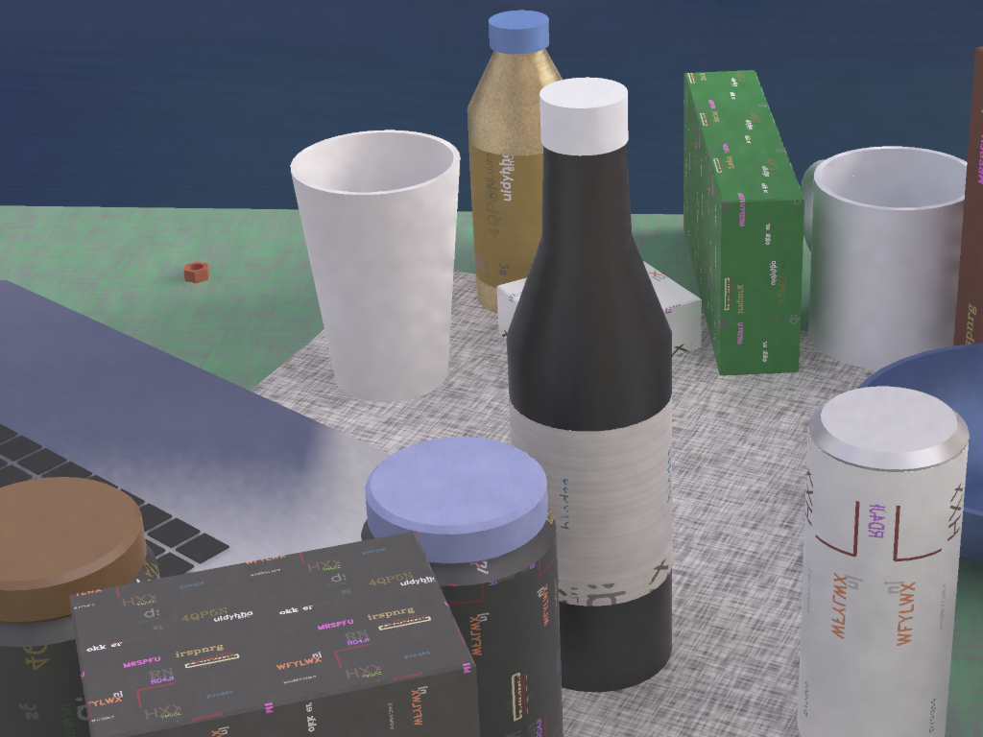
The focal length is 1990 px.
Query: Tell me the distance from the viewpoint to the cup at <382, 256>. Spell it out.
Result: ninety-two centimetres
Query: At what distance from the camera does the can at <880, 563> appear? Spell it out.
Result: sixty-six centimetres
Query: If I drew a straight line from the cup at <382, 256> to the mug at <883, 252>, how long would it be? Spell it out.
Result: twenty-four centimetres
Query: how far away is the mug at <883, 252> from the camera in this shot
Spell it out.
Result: ninety-five centimetres
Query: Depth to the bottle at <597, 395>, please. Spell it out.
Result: seventy centimetres
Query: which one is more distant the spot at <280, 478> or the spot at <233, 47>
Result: the spot at <233, 47>
